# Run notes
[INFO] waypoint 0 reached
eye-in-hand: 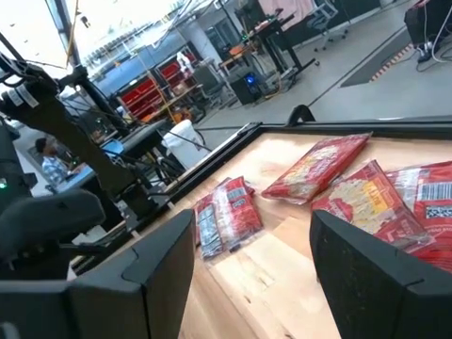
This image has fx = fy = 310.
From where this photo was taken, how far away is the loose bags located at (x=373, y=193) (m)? 0.33 meters
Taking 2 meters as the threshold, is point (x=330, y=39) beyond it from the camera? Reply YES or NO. YES
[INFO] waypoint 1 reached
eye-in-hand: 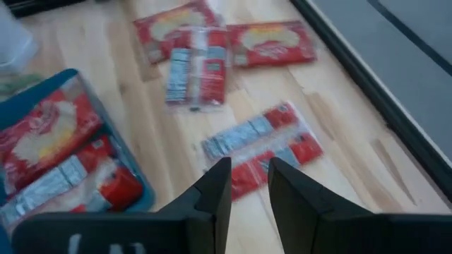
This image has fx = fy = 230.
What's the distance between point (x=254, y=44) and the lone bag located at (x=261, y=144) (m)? 0.20 meters
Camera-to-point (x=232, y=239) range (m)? 0.31 meters
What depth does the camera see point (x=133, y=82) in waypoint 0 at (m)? 4.69 meters
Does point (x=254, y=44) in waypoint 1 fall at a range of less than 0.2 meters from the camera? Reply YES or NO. NO
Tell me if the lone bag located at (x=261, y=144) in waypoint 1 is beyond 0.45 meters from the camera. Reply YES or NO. NO
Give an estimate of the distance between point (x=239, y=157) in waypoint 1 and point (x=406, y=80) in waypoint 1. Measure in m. 1.55 meters
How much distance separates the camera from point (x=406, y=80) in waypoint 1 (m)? 1.40 meters
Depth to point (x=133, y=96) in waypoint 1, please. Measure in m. 0.41 meters
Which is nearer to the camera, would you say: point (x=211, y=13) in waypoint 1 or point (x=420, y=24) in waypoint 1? Point (x=211, y=13) in waypoint 1
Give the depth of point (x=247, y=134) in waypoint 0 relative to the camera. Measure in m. 0.88 meters
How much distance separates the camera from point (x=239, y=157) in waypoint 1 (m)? 0.35 meters
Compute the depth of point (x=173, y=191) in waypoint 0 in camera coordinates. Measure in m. 0.83 meters
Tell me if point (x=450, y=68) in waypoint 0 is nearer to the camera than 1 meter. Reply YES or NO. NO
